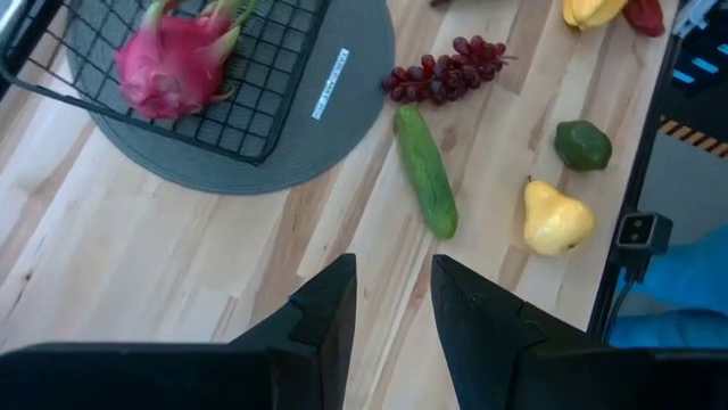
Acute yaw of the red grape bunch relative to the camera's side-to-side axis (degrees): 25
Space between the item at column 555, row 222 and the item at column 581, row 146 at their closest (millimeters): 50
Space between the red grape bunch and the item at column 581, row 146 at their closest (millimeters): 101
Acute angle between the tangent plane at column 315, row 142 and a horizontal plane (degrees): 1
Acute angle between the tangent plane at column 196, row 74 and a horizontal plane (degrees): 55
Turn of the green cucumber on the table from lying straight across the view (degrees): 72
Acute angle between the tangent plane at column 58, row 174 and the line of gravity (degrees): 90
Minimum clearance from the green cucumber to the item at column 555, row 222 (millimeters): 79
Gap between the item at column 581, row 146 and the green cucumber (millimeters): 156
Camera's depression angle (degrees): 79
